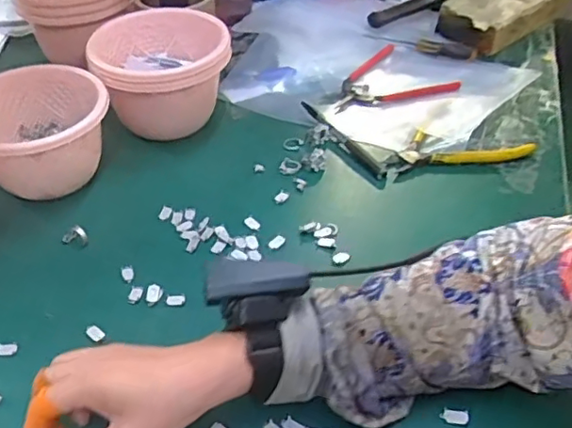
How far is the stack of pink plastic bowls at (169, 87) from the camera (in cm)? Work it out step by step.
Edges: (85, 57), (231, 57)
Physical size across the line of sight ≈ 16.2 cm
Size in the image = 231 - 85 = 146 px
Focal length ≈ 580 px
Depth = focal length × physical size / size in the image = 580 × 16.2 / 146 = 64.4 cm
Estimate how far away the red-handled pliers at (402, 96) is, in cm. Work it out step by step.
Edges: (336, 103), (460, 86)
Physical size across the line of sight ≈ 15.2 cm
Size in the image = √((460 - 336)² + (103 - 86)²) = 125 px
Depth = focal length × physical size / size in the image = 580 × 15.2 / 125 = 70.5 cm
